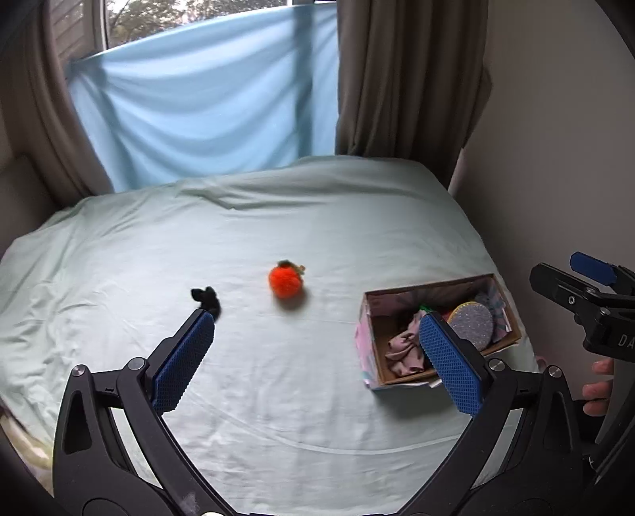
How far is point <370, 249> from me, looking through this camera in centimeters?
60.8 cm
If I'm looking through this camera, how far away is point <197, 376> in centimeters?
38.6 cm
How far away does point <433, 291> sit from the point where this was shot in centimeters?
41.2 cm
